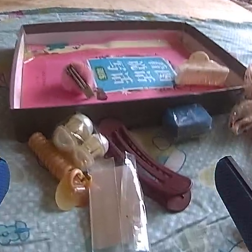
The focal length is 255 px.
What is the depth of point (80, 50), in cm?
40.2
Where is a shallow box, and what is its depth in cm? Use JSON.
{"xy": [131, 112], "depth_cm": 24.7}
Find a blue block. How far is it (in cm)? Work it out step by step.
Pixel: (187, 119)
Endpoints: (183, 105), (192, 139)
Size in pixels = √((192 − 183)² + (139 − 105)²) = 35 px
Actual size ≈ 3.6 cm
Distance = focal length × actual size ÷ size in pixels = 255 × 3.6 ÷ 35 = 26.2 cm
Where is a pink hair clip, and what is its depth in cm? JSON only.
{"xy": [76, 82], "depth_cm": 29.1}
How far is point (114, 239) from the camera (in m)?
0.158
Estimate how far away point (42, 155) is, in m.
0.208
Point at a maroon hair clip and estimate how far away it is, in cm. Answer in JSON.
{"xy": [148, 166], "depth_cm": 21.1}
